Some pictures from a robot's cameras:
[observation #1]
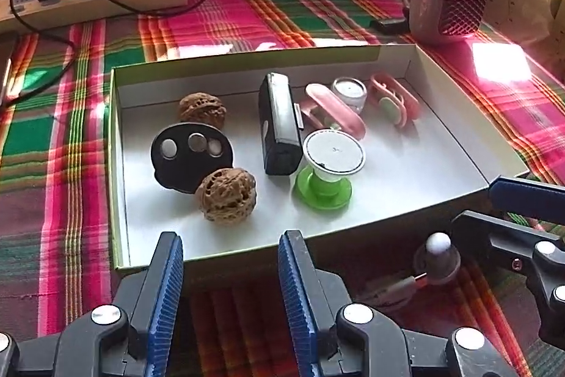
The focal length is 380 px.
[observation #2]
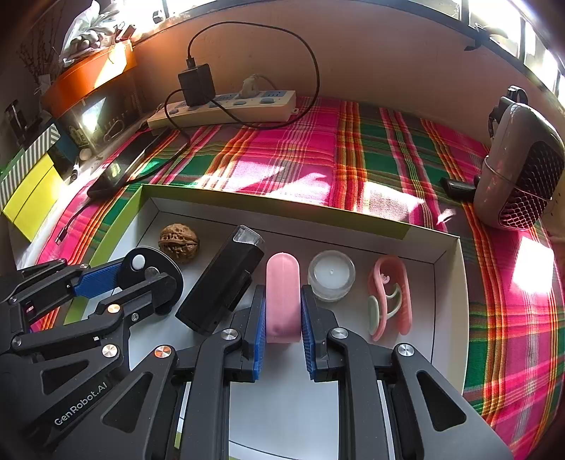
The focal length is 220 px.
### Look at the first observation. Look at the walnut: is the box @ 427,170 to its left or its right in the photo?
right

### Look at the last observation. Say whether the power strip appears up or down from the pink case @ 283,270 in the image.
up

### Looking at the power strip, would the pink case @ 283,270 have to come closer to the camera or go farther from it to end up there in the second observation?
farther

